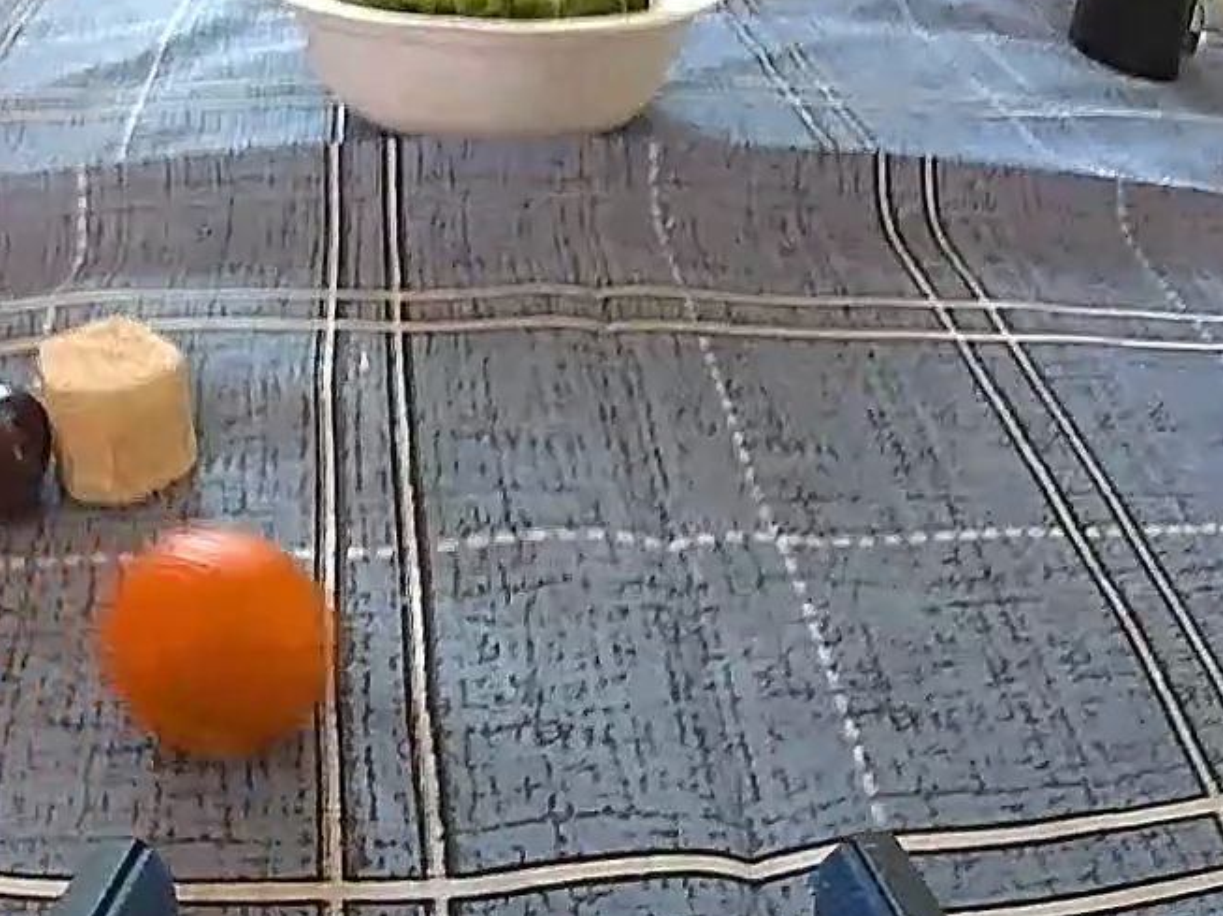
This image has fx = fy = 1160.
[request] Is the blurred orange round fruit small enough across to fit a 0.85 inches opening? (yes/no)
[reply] no
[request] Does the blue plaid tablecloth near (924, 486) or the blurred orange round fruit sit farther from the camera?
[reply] the blue plaid tablecloth
